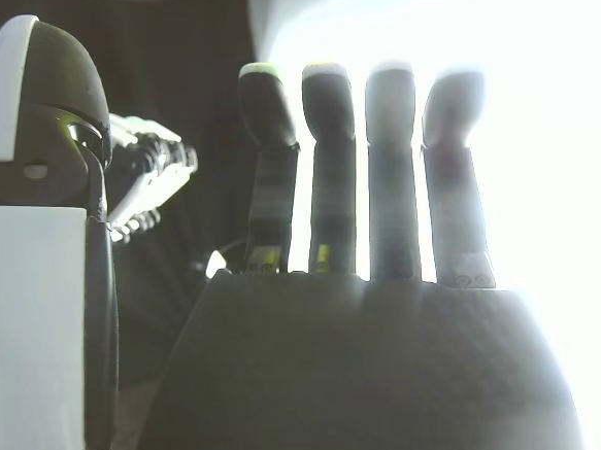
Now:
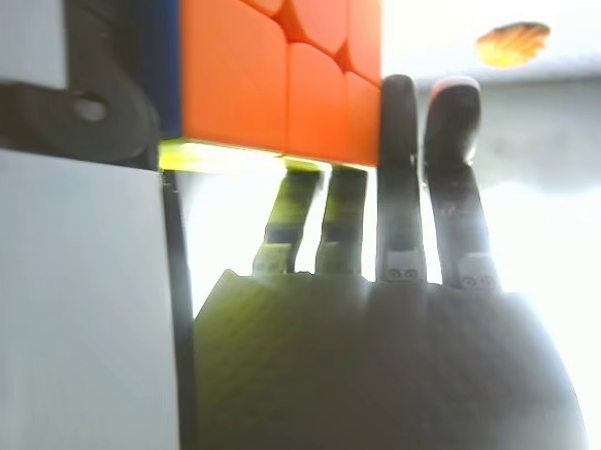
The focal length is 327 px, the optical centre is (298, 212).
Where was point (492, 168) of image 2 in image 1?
[551, 19]
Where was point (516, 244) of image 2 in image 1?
[573, 96]
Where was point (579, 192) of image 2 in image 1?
out of view
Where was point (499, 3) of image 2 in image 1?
out of view
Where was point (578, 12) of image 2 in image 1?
out of view
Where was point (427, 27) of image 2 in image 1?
out of view
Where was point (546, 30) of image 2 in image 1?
out of view
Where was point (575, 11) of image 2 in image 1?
out of view
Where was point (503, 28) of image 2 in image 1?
out of view
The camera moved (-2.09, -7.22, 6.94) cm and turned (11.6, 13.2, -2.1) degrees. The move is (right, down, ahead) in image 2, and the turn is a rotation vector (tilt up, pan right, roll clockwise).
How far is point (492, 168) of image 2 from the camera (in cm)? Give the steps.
Same point in image 1: (551, 19)
Lens distortion: too large to triangulate
Depth by eye ≈ 34.5 cm
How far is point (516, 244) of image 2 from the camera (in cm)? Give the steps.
Same point in image 1: (573, 96)
Lens distortion: too large to triangulate
Depth by eye ≈ 33.3 cm
